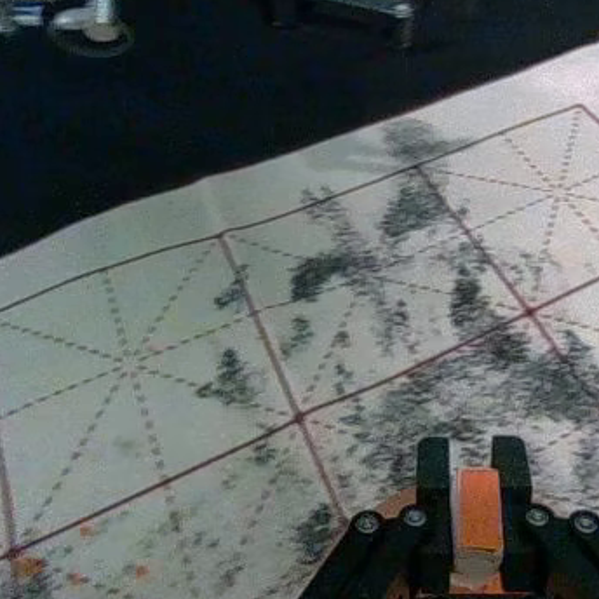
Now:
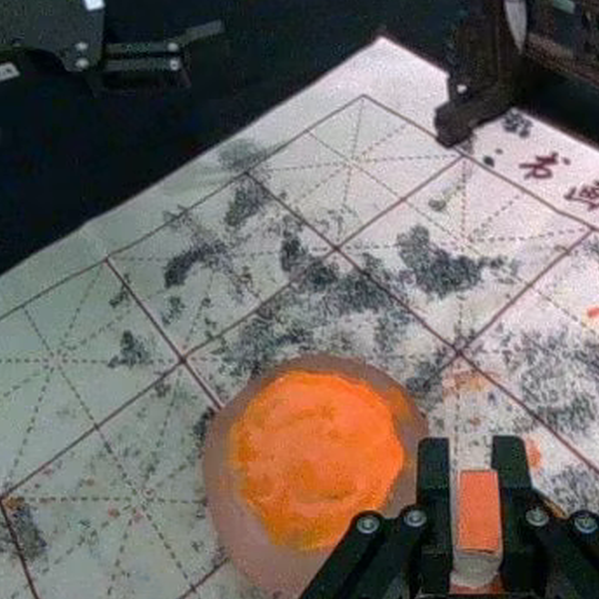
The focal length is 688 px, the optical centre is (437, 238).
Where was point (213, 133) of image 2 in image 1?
[384, 103]
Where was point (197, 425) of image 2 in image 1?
[303, 528]
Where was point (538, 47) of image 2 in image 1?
out of view
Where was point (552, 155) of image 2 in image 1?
out of view
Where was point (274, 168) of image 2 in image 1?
[454, 171]
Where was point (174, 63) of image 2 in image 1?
[402, 8]
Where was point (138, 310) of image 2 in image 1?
[250, 323]
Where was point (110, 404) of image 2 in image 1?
[190, 454]
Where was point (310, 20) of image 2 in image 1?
out of view
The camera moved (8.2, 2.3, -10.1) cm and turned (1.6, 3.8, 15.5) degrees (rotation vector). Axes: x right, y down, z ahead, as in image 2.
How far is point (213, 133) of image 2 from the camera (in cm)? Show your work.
Match in image 1: (384, 103)
Lens distortion: small
Without the rotation = (384, 103) rotated by (-1.6, -3.8, -15.5) degrees = (307, 147)
Parallax in x = 307 - 213 = 94 px
Pixels from centre = 307 - 437 = -130 px
Depth = (focal length · move right - pixels from centre · move ahead) / parallax = (688 · 8.2 - (-130) · (-10.1)) / 94 = (5641.6 - 1313) / 94 = 4328.6 / 94 = 46.0 cm
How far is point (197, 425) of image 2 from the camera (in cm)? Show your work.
Match in image 1: (303, 528)
Lens distortion: small
Without the rotation = (303, 528) rotated by (-1.6, -3.8, -15.5) degrees = (341, 586)
Parallax in y = 586 - 425 = 161 px
Pixels from centre = 586 - 238 = 348 px
Depth = (focal length · move down - pixels from centre · move ahead) / parallax = (688 · 2.3 - 348 · (-10.1)) / 161 = (1582.4 - (-3514.8)) / 161 = 5097.2 / 161 = 31.7 cm
